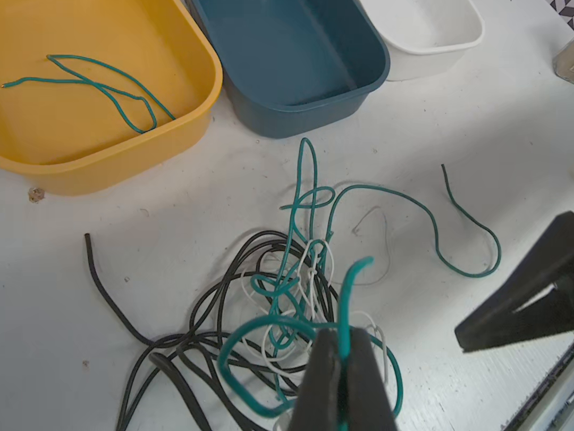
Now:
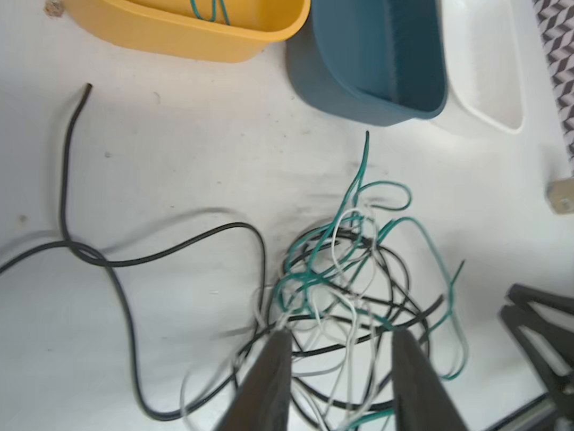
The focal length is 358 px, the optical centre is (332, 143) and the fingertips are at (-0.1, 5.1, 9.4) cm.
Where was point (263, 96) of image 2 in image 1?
[231, 155]
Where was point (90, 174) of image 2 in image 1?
[126, 298]
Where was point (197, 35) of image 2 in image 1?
[141, 148]
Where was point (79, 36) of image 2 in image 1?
[64, 203]
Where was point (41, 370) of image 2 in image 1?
out of view
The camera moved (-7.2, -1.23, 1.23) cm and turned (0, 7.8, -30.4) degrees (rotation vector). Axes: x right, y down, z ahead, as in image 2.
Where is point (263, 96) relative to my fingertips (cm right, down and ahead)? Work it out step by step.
Match in image 1: (231, 155)
Lens distortion: small
Corrected for the turn = (231, 155) rotated by (0, -7.8, 30.4) degrees = (187, 87)
Disparity in x = 187 − 263 = -76 px
Pixels from centre = 187 − 332 = -145 px
Depth = (focal length × move right − pixels from centre × move ahead) / disparity = (358 × (-7.2) − (-145) × 1.23) / (-76) = (-2577.6 − (-178.35)) / (-76) = -2399.25 / (-76) = 31.6 cm
Right of the camera ≈ -6.1 cm
Down from the camera ≈ -3.8 cm
Offset = (right, down, depth) − fingertips = (-6.1, -3.8, 31.6) − (-0.1, 5.1, 9.4) = (-6.0, -8.9, 22.2) cm
Between the fingers? no
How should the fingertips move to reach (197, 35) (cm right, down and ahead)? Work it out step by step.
Match in image 1: (141, 148)
Lens distortion: small
Corrected for the turn = (141, 148) rotated by (0, -7.8, 30.4) degrees = (102, 29)
Disparity in x = 102 − 197 = -95 px
Pixels from centre = 102 − 332 = -230 px
Depth = (focal length × move right − pixels from centre × move ahead) / disparity = (358 × (-7.2) − (-230) × 1.23) / (-95) = (-2577.6 − (-282.9)) / (-95) = -2294.7 / (-95) = 24.2 cm
Right of the camera ≈ -9.2 cm
Down from the camera ≈ -6.8 cm
Offset = (right, down, depth) − fingertips = (-9.2, -6.8, 24.2) − (-0.1, 5.1, 9.4) = (-9.1, -11.9, 14.8) cm
Between the fingers? no
